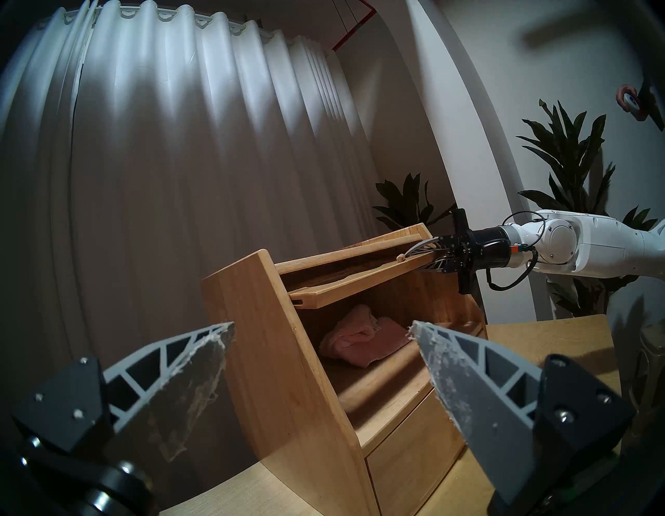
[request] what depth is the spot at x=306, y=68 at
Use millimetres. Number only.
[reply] 1782
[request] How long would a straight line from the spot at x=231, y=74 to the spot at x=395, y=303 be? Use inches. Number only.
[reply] 61.9
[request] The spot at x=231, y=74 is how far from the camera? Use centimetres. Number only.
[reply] 132.3
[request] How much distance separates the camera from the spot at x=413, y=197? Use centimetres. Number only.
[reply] 163.9
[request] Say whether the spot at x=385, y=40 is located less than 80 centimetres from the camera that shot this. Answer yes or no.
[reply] no
